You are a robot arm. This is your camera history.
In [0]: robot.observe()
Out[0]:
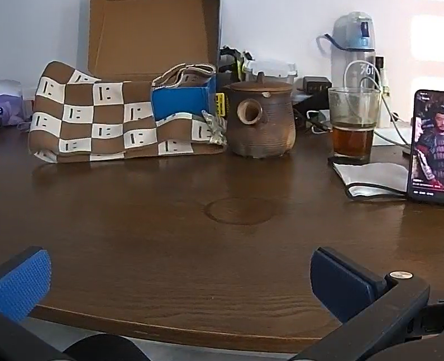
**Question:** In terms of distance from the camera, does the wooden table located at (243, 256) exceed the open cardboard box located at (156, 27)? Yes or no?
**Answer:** No.

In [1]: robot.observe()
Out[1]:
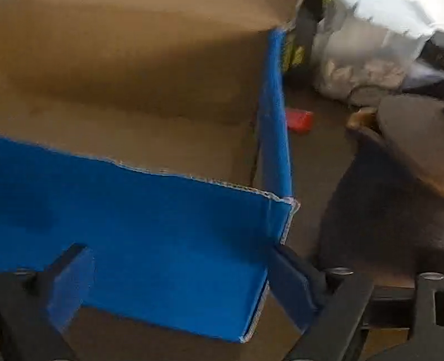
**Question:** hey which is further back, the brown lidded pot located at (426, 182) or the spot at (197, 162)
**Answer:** The spot at (197, 162).

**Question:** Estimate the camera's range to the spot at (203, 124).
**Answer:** 0.366 m.

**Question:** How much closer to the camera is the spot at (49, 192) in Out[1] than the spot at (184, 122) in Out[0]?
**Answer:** 0.497 m.

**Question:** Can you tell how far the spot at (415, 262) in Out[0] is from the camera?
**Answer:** 0.327 m.

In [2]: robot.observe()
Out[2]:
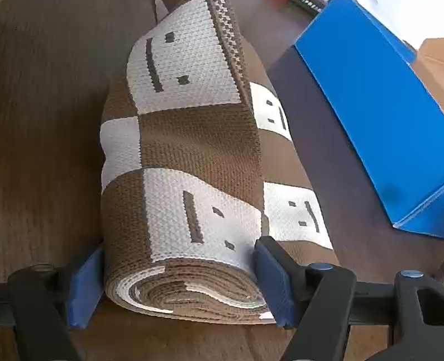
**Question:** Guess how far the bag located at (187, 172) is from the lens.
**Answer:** 0.134 m.

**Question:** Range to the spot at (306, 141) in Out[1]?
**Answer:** 0.385 m.

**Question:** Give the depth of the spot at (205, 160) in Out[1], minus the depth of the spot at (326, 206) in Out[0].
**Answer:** -0.134 m.

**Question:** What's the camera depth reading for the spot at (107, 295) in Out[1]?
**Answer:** 0.191 m.

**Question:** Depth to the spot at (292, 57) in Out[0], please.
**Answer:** 0.927 m.

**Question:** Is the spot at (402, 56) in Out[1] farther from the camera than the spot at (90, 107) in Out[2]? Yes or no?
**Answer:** Yes.

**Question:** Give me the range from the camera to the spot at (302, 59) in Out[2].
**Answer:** 0.471 m.

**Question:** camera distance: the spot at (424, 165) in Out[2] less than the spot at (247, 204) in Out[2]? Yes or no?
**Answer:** No.

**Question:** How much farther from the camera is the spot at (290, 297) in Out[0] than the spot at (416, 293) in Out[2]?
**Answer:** 0.210 m.

